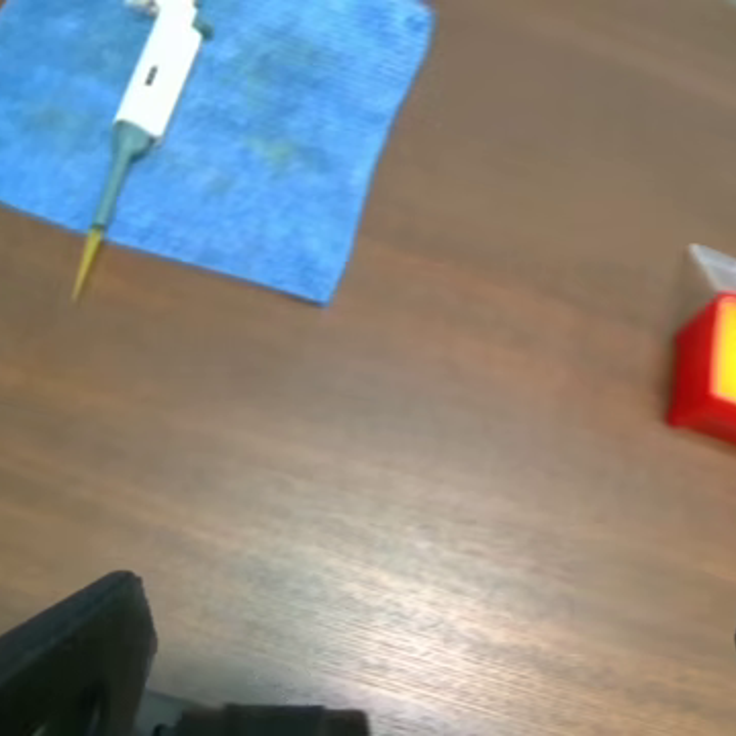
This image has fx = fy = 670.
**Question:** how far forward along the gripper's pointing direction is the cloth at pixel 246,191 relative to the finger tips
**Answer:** Approx. 39.8 centimetres.

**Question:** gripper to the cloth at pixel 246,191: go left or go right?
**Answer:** Left.

